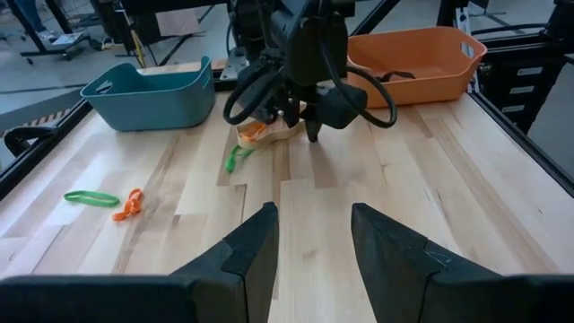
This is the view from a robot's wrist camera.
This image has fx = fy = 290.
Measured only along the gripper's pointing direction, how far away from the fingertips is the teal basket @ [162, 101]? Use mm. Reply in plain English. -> The fingertips would draw level with the teal basket @ [162, 101] after a forward move of 365 mm.
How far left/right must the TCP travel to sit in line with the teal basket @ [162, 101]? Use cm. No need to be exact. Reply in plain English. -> Compared with the fingertips, the teal basket @ [162, 101] sits off to the side by 21 cm to the left.
